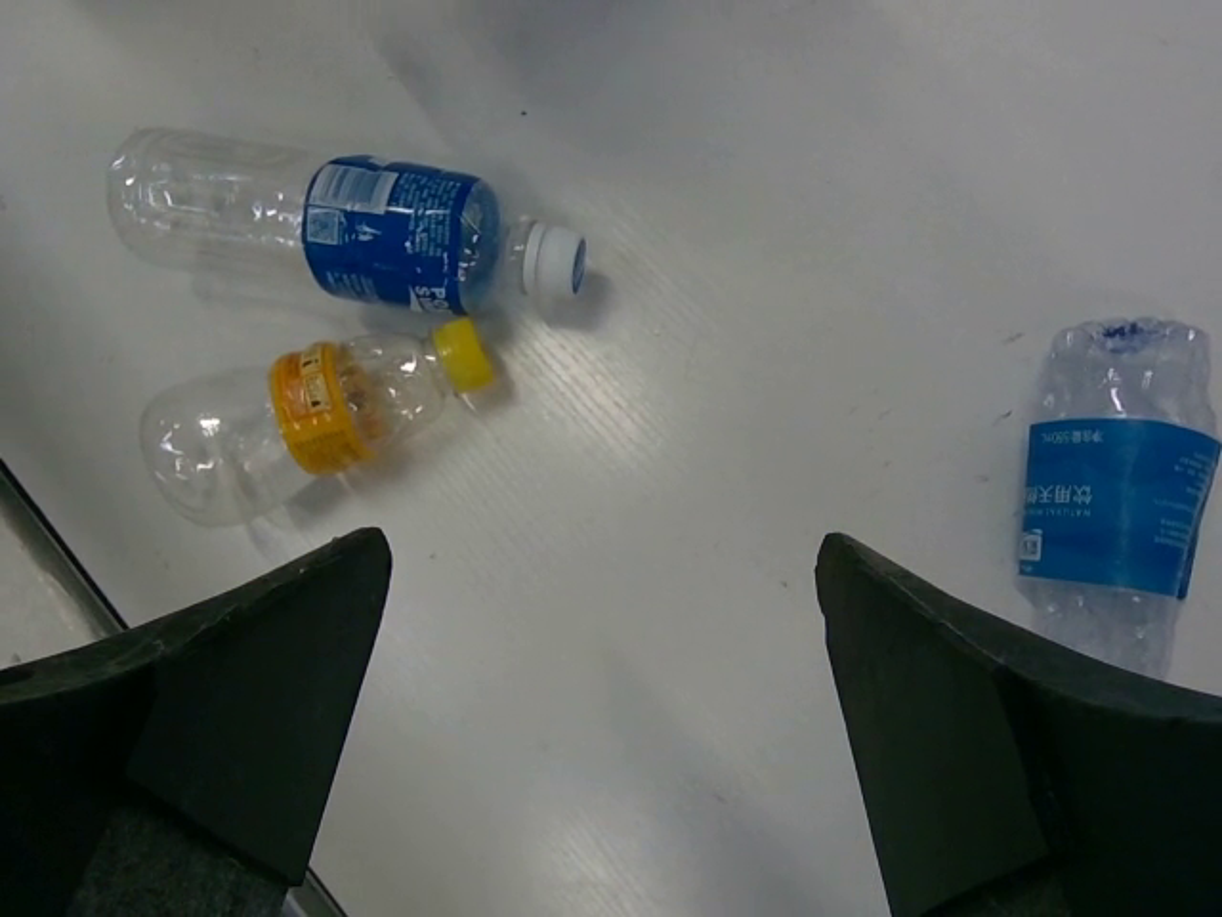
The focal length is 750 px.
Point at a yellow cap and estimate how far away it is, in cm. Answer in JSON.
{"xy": [461, 348], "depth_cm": 32.6}
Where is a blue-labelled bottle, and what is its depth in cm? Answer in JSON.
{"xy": [1121, 447], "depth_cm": 27.7}
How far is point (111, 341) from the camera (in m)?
0.382
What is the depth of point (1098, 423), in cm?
28.4
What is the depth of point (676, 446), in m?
0.345
